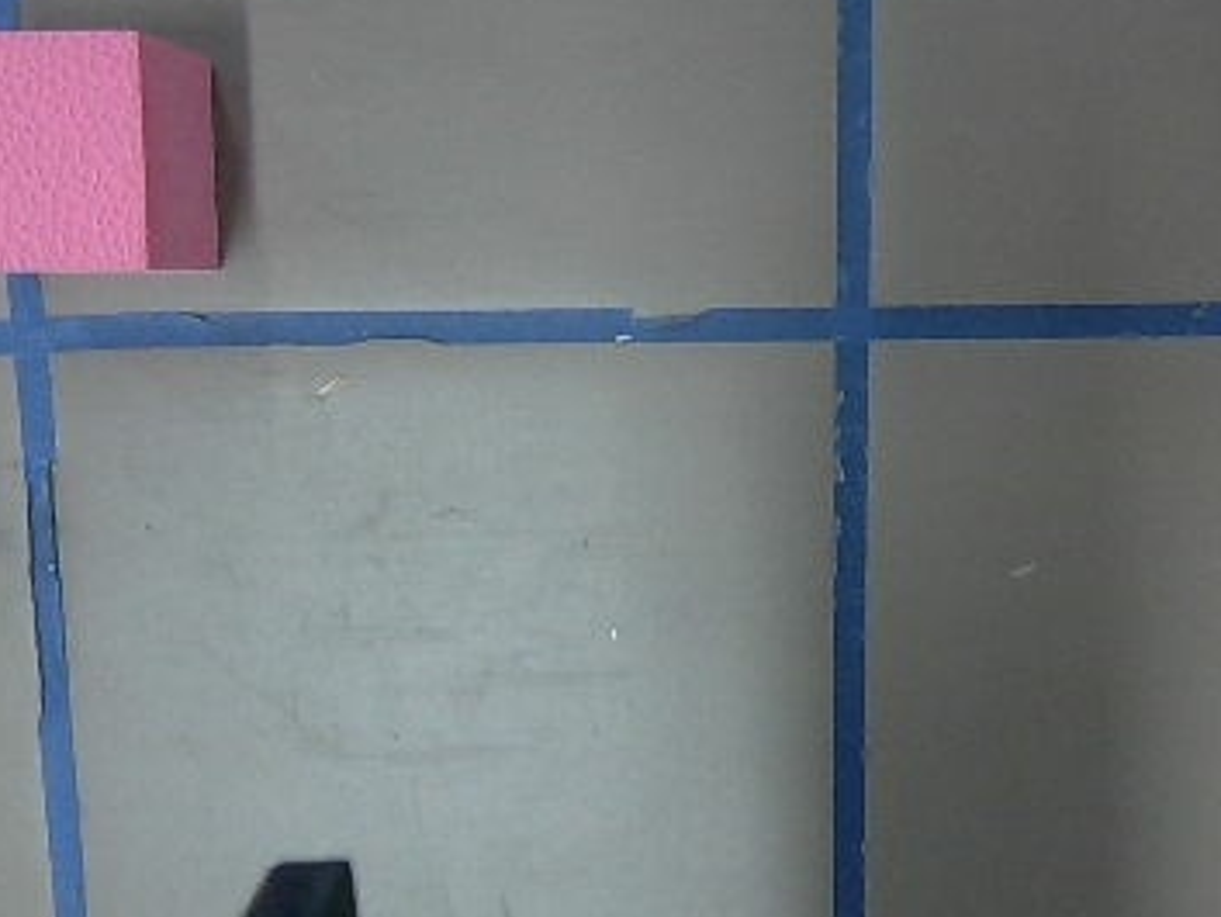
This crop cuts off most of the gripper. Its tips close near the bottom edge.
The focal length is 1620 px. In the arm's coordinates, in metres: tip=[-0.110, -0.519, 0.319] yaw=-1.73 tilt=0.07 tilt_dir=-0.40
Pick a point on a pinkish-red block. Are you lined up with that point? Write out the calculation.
Pinkish-red block: pixel (57, 140)
Going straight down, the gripper lands at: (774, 477)
Error right in the image ≈ -0.180 m
Error up in the image ≈ 0.097 m
Image right, in the arm's axes = (cos(yaw), sin(yaw)) = (cos(-1.73), sin(-1.73)) = (-0.159, -0.987)
Image up, in the arm's axes = (-sin(yaw), cos(yaw)) = (0.987, -0.159)
Move = error right × image right + error up × image up = -0.180 × (-0.159, -0.987) + 0.097 × (0.987, -0.159) = (0.124, 0.162) m
New position = tip + move = (-0.110, -0.519) + (0.124, 0.162) = (0.014, -0.357) m
Length of the move = √(0.124² + 0.162²) = 0.204 m
Lined up (within 0.02 m)? 0.204 ≥ 0.02, so no
